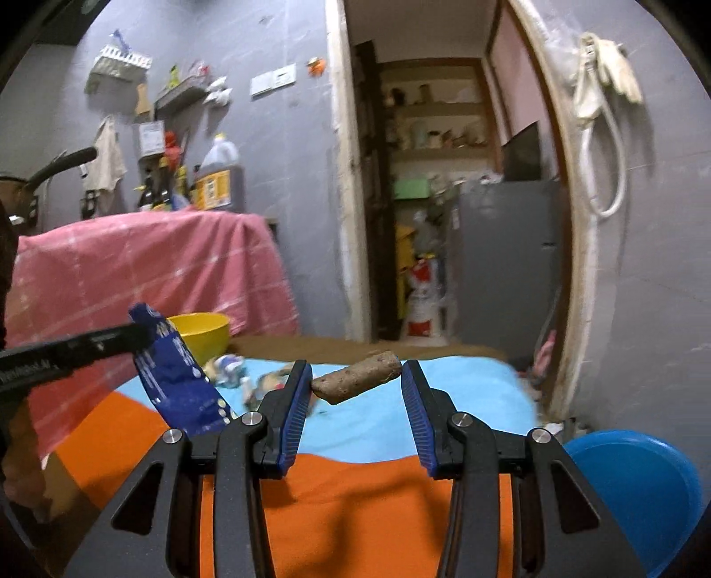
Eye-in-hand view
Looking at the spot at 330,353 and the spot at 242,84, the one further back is the spot at 242,84.
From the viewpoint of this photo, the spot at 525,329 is 101.0cm away.
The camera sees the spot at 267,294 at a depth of 68.8cm.
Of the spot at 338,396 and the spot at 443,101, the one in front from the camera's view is the spot at 338,396.
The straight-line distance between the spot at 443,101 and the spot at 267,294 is 195.8cm.
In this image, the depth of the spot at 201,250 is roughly 48.9cm.
